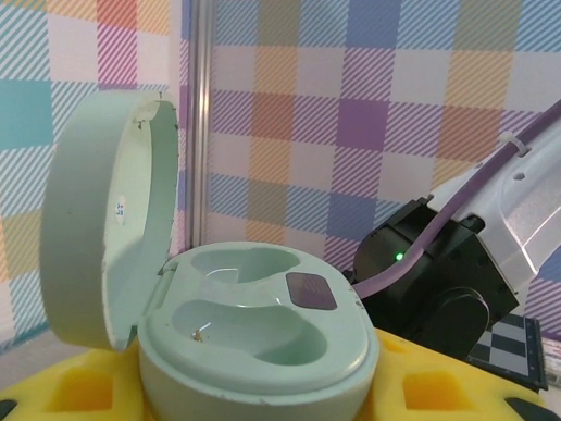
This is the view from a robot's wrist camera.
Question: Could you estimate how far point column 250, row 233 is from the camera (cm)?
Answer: 91.5 centimetres.

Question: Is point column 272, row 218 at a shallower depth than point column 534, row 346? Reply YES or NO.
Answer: NO.

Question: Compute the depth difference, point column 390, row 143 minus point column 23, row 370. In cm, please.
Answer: 25.5 centimetres.

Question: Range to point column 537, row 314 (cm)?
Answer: 73.2 centimetres.

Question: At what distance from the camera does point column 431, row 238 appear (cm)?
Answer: 24.2 centimetres.

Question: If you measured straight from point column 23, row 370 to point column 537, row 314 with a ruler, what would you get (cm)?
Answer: 77.2 centimetres.

